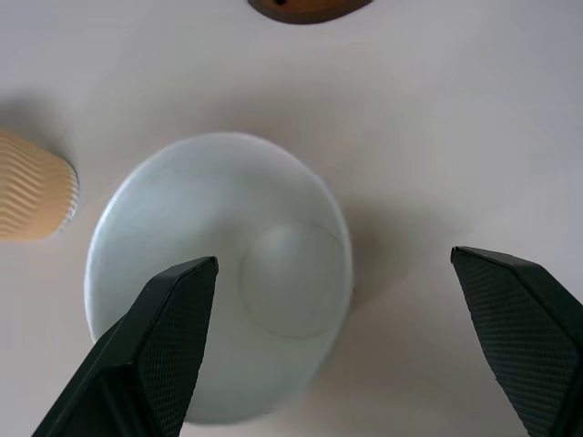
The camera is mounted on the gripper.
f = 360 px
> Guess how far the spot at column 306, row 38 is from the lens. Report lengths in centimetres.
Around 18 cm.
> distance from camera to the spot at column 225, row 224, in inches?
The spot at column 225, row 224 sits about 5 in away.
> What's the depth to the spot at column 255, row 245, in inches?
About 6 in from the camera.
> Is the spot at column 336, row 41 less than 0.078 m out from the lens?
No.
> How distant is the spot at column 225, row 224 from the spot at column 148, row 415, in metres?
Roughly 0.08 m in a straight line.
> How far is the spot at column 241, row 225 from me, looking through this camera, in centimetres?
Close to 15 cm.
